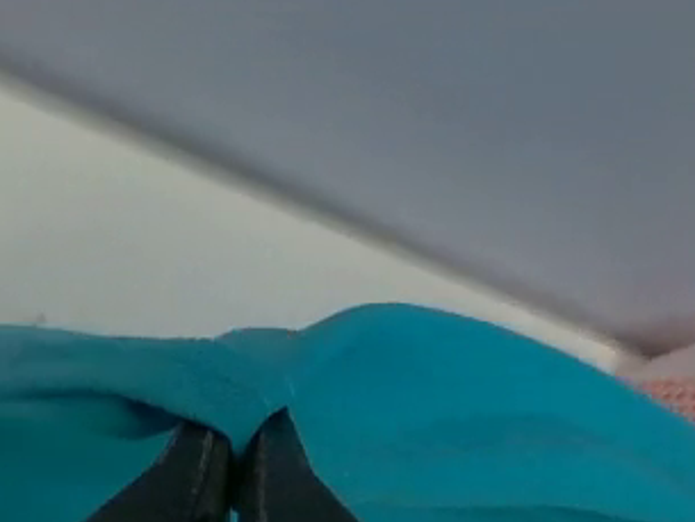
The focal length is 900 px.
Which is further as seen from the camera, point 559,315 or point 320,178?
point 559,315

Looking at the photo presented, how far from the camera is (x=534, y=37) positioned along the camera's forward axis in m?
0.366

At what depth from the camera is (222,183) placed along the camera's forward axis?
0.543 metres

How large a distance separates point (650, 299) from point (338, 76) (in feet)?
1.203

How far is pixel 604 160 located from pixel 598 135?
0.027 metres

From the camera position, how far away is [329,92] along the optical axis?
0.426 meters

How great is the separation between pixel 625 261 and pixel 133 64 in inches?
13.69

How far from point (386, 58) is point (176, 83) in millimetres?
107

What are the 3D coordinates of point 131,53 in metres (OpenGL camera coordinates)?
(-0.100, 0.095, -0.410)

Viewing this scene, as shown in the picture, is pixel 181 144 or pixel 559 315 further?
pixel 559 315

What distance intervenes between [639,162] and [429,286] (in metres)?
0.225

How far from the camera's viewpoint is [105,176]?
0.491m

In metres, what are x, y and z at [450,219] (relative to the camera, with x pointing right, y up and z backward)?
(0.063, 0.025, -0.563)

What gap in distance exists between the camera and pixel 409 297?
0.641 meters

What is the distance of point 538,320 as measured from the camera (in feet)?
2.453

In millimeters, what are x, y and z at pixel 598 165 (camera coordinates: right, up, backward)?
(127, 48, -468)

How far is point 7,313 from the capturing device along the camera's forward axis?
0.440 metres

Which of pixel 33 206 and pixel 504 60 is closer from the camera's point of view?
pixel 504 60

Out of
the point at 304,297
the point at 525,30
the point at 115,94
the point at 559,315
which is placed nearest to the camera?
the point at 525,30

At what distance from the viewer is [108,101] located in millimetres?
458

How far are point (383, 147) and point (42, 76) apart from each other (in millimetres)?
177

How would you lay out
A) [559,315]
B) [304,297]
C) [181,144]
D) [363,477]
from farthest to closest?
1. [559,315]
2. [304,297]
3. [181,144]
4. [363,477]

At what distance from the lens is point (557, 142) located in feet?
1.470
